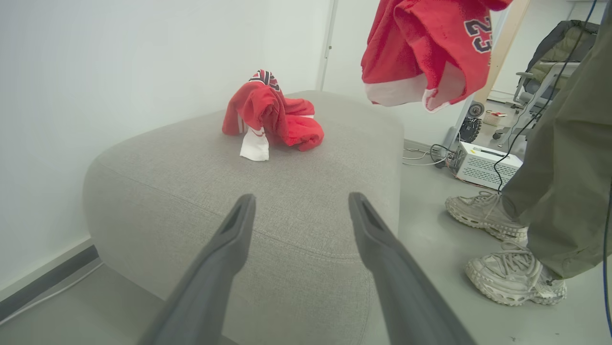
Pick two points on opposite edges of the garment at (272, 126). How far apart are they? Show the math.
Actual span ≈ 15.3 cm
Edge pixels: (232, 96), (304, 150)
Span in the image = √((304 − 232)² + (150 − 96)²) = 90 px
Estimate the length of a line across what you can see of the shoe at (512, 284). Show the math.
Actual span ≈ 14.9 cm
Edge pixels: (497, 302), (535, 259)
Span in the image = √((535 − 497)² + (302 − 259)²) = 57 px
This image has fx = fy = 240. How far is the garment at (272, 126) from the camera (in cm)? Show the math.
Distance from the camera = focal length × actual span ÷ span in the image = 240 × 15.3 ÷ 90 = 40.8 cm
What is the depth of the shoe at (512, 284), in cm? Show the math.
Distance from the camera = focal length × actual span ÷ span in the image = 240 × 14.9 ÷ 57 = 62.7 cm
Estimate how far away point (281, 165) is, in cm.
39.7
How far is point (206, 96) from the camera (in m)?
0.800
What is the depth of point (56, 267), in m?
0.517
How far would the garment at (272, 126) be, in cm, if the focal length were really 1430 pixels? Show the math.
Distance from the camera = focal length × actual span ÷ span in the image = 1430 × 15.3 ÷ 90 = 243.1 cm
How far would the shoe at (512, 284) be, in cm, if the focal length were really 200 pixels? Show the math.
Distance from the camera = focal length × actual span ÷ span in the image = 200 × 14.9 ÷ 57 = 52.3 cm
